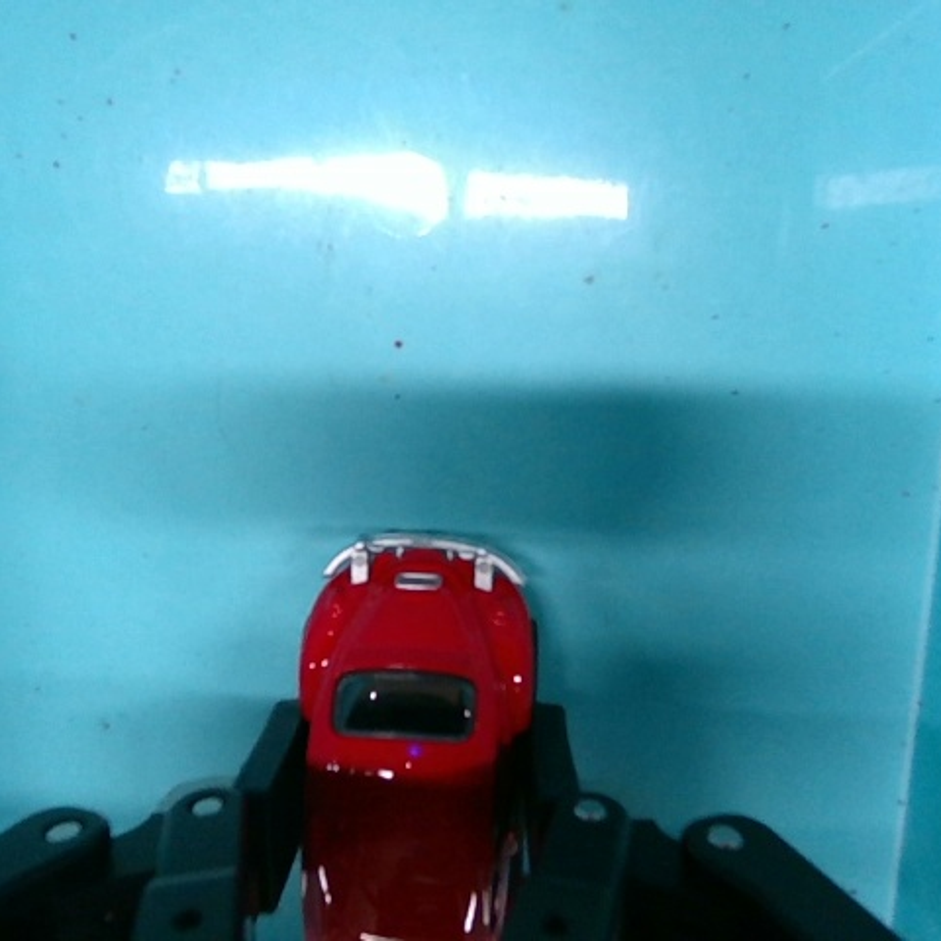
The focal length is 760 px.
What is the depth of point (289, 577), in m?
0.161
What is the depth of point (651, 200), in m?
0.144
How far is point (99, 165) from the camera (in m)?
0.146
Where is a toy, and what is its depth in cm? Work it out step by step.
Location: (418, 642)
Edges: (310, 737), (516, 737)
Size in the image = 516 - 310 = 206 px
True size: about 3.6 cm
Depth = focal length * true size / size in the image = 760 * 3.6 / 206 = 13.3 cm
